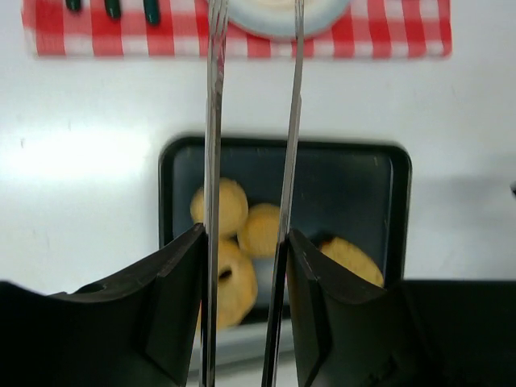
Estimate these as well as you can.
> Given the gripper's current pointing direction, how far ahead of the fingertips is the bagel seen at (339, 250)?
~13.4 centimetres
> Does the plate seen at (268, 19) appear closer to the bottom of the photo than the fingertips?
No
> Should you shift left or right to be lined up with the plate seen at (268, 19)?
Right
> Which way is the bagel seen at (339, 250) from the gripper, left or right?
Right
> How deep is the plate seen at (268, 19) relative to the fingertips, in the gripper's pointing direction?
~29.1 centimetres
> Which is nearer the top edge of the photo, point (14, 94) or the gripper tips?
Point (14, 94)
